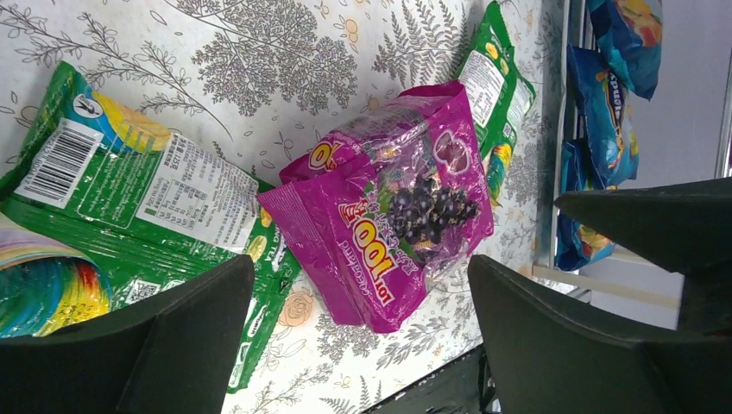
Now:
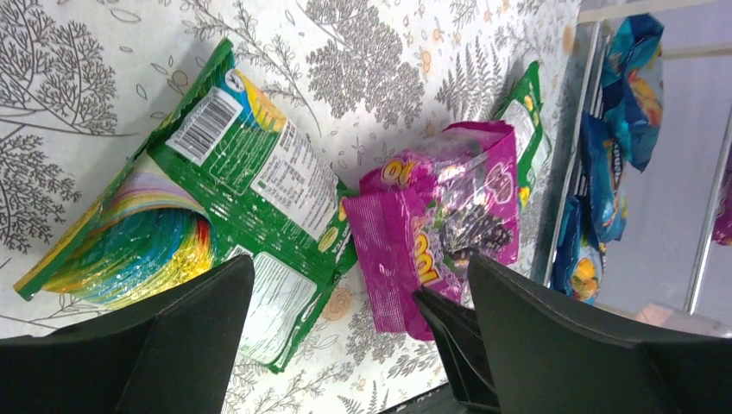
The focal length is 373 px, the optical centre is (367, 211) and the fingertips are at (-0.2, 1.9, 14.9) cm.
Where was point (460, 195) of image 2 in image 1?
[406, 171]
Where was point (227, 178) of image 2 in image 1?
[103, 214]
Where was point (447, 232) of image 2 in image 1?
[398, 215]
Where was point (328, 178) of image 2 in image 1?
[243, 185]
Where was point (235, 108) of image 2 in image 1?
[92, 137]
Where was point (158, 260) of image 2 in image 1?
[40, 316]
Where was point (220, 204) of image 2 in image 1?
[101, 243]
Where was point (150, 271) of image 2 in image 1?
[34, 328]
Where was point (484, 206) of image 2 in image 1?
[437, 180]
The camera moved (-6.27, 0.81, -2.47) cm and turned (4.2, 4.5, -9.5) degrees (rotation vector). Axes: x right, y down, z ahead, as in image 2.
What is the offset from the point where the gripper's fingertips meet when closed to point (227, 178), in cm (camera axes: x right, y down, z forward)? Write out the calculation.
Same point in image 1: (103, 214)
Lens distortion: small
Corrected for the turn = (103, 214) rotated by (-4.2, -4.5, 9.5) degrees = (58, 193)
Disparity in x = 58 - 227 = -169 px
Pixels from centre = 58 - 367 = -309 px
Depth = (focal length × move right - pixels from centre × move ahead) / disparity = (373 × (-6.27) - (-309) × (-2.47)) / (-169) = (-2338.71 - 763.23) / (-169) = -3101.94 / (-169) = 18.4 cm
Right of the camera = (x - centre x) × depth / focal length = (227 - 367) × 18.4 / 373 = -6.9 cm
Down from the camera = (y - centre y) × depth / focal length = (178 - 211) × 18.4 / 373 = -1.6 cm
From the fingertips = (right, down, depth) - fingertips = (-6.9, -1.6, 18.4) - (-0.2, 1.9, 14.9) = (-6.7, -3.5, 3.5) cm
Is that point where the fingertips would close? no
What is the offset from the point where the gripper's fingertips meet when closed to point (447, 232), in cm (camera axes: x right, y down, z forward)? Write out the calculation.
Same point in image 1: (398, 215)
Lens distortion: small
Corrected for the turn = (398, 215) rotated by (-4.2, -4.5, 9.5) degrees = (365, 245)
Disparity in x = 365 - 447 = -82 px
Pixels from centre = 365 - 367 = -2 px
Depth = (focal length × move right - pixels from centre × move ahead) / disparity = (373 × (-6.27) - (-2) × (-2.47)) / (-82) = (-2338.71 - 4.94) / (-82) = -2343.65 / (-82) = 28.6 cm
Right of the camera = (x - centre x) × depth / focal length = (447 - 367) × 28.6 / 373 = 6.1 cm
Down from the camera = (y - centre y) × depth / focal length = (232 - 211) × 28.6 / 373 = 1.6 cm
From the fingertips = (right, down, depth) - fingertips = (6.1, 1.6, 28.6) - (-0.2, 1.9, 14.9) = (6.3, -0.3, 13.7) cm
Is that point where the fingertips would close? no
